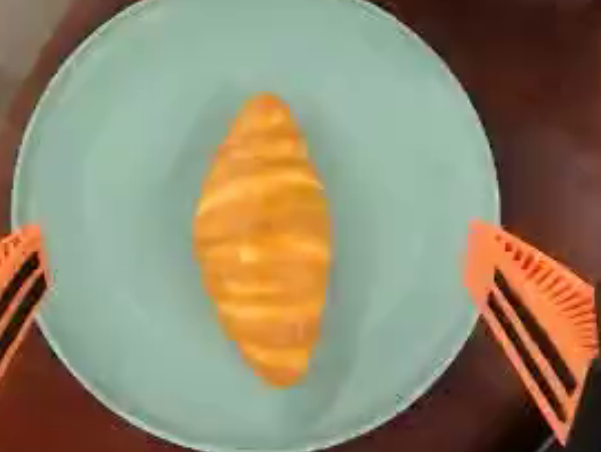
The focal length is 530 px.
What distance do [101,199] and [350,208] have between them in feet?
0.45

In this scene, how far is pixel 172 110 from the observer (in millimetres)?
298

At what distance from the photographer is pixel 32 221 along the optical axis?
27.4 centimetres

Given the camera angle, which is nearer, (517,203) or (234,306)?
(234,306)

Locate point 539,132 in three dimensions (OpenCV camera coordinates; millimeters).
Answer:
(144, -57, 328)

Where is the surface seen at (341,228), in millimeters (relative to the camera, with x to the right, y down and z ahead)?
(22, 0, 298)

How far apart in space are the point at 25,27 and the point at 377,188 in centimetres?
52.7

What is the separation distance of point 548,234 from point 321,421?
0.16m

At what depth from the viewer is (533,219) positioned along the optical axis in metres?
0.32

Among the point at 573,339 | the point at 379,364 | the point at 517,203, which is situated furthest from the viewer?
the point at 517,203

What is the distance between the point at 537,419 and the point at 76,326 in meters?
0.24

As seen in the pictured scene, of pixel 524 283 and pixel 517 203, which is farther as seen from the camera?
pixel 517 203

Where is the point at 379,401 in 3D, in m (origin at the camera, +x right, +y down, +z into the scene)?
(0.037, 0.083, 0.280)

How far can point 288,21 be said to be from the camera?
31.1 centimetres

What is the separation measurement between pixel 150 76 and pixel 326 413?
20.3cm

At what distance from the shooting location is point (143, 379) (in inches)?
10.70

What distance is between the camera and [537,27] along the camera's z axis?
0.34m

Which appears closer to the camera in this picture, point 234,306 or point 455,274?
point 234,306

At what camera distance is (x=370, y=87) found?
31.1 cm

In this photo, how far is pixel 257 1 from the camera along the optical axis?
30.8 centimetres

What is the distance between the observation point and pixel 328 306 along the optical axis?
0.29 m

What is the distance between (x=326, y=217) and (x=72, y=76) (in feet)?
0.54

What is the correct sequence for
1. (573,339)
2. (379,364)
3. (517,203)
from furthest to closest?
1. (517,203)
2. (379,364)
3. (573,339)
